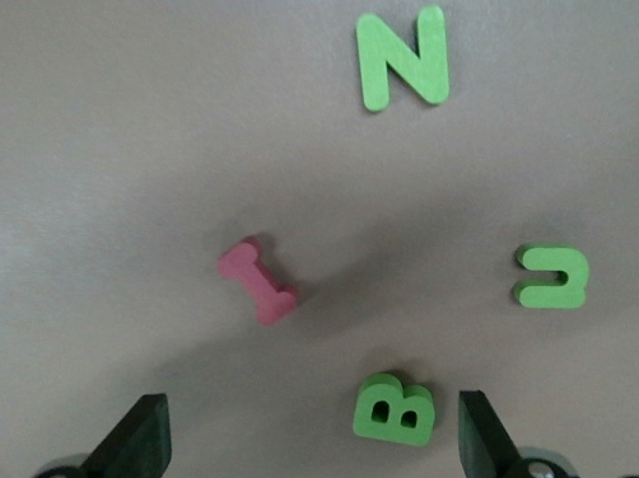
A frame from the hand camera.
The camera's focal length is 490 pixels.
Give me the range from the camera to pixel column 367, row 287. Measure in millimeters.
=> It's about 190 mm away.
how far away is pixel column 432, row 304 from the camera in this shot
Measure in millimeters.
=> About 189 mm from the camera.
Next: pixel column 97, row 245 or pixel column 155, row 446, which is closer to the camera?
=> Pixel column 155, row 446, I think.
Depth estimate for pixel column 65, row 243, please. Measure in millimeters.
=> About 197 mm.
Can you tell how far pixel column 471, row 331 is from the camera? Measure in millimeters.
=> Close to 190 mm.
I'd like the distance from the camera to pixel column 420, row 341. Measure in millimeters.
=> 194 mm.
